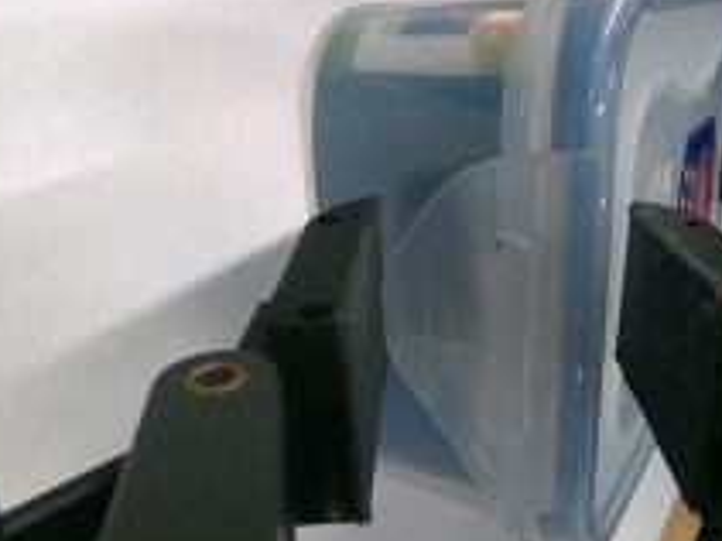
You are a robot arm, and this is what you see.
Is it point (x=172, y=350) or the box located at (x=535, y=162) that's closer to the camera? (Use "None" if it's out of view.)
The box located at (x=535, y=162)
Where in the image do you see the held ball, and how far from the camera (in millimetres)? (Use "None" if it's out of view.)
None
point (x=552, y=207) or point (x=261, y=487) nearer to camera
Point (x=261, y=487)
